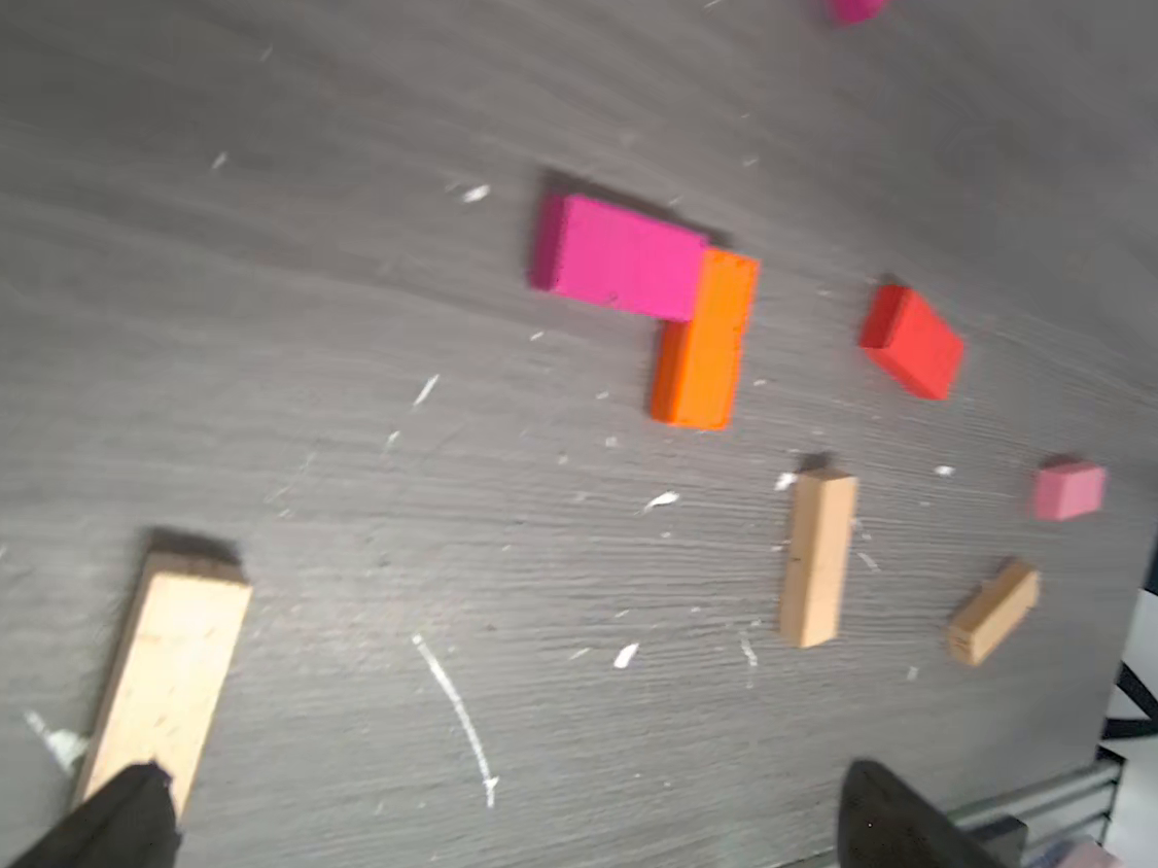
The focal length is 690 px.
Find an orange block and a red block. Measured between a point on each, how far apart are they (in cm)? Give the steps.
Orange block: pixel (699, 365), depth ≈ 24.8 cm
Red block: pixel (912, 343), depth ≈ 31.7 cm
Gap in the image plane ≈ 11.9 cm
Depth gap = 31.7 - 24.8 = 6.9 cm
Total distance = sqrt(gap in the image plane^2 + depth gap^2) = sqrt(11.9^2 + 6.9^2) = 13.8 cm
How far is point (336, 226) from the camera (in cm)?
19.0
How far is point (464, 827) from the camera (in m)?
0.249
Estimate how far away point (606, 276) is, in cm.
22.1
